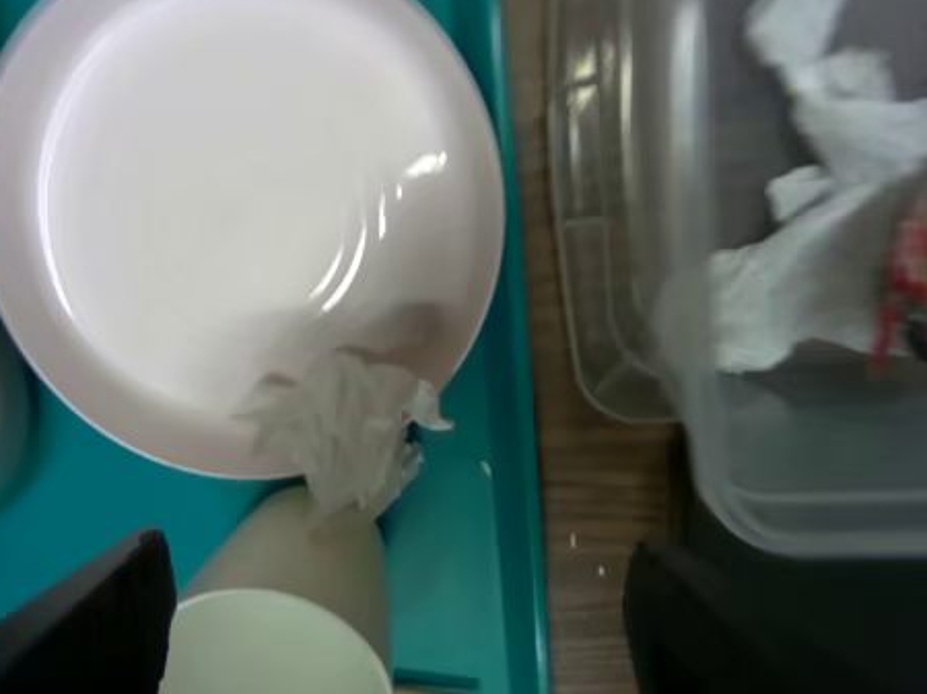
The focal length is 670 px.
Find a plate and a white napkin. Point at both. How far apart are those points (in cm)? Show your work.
Plate: pixel (239, 219), depth ≈ 24.5 cm
White napkin: pixel (334, 417), depth ≈ 24.2 cm
Offset across the image ≈ 8.0 cm
Depth offset = 24.5 - 24.2 = 0.3 cm
Straight-line distance = sqrt(offset across the image^2 + depth offset^2) = sqrt(8.0^2 + 0.3^2) = 8.0 cm
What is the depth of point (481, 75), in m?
0.221
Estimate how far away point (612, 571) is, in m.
0.258
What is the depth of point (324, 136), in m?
0.235
